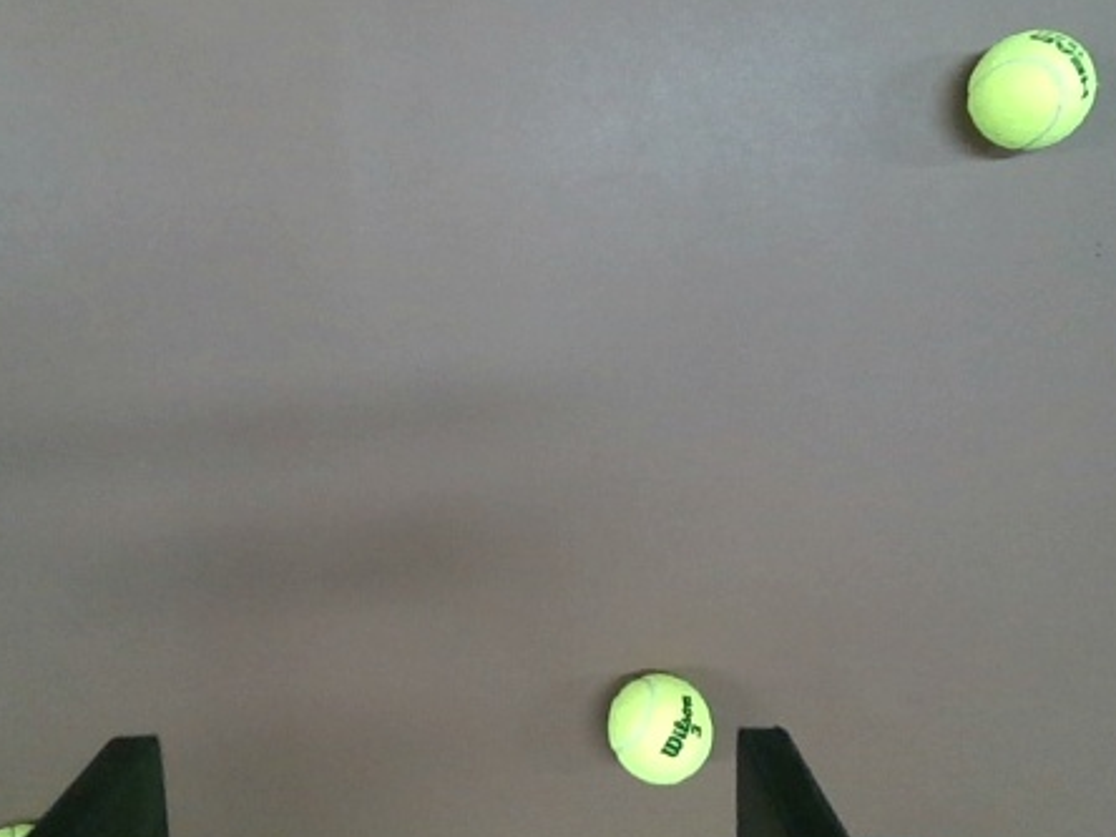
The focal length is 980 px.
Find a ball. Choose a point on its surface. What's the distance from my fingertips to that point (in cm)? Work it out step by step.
Where the fingertips would meet: at (452, 745), depth ≈ 16.4 cm
Ball: at (1031, 86), depth ≈ 54.3 cm
Forward = object depth − fingertip depth = 54.3 − 16.4 = 37.9 cm
Right of the fingertips ≈ 30.1 cm
Down from the fingertips ≈ -23.1 cm
Straight-line distance = √(forward² + right² + down²) = √(37.9² + 30.1² + (-23.1)²) = 53.6 cm
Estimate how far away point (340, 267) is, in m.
0.63
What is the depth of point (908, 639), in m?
0.66
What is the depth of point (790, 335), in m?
0.63
